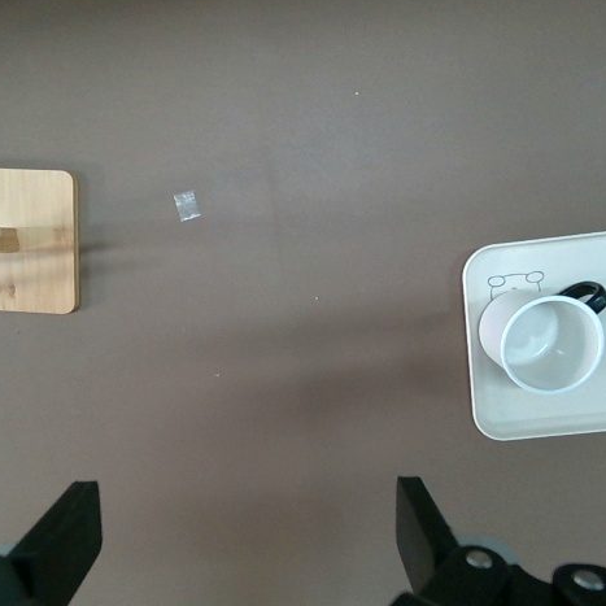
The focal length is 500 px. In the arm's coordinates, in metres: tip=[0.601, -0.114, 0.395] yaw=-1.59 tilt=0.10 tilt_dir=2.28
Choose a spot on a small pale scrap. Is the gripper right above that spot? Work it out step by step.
Small pale scrap: pixel (186, 206)
Going straight down, the gripper lands at: (301, 300)
Error right in the picture ≈ -0.125 m
Error up in the picture ≈ 0.105 m
Picture right, in the arm's axes = (cos(yaw), sin(yaw)) = (cos(-1.59), sin(-1.59)) = (-0.019, -1.000)
Picture up, in the arm's axes = (-sin(yaw), cos(yaw)) = (1.000, -0.019)
Move = error right × picture right + error up × picture up = -0.125 × (-0.019, -1.000) + 0.105 × (1.000, -0.019) = (0.107, 0.123) m
New position = tip + move = (0.601, -0.114) + (0.107, 0.123) = (0.708, 0.009) m
Distance to move = √(0.107² + 0.123²) = 0.163 m
Lined up (within 0.02 m)? 0.163 ≥ 0.02, so no
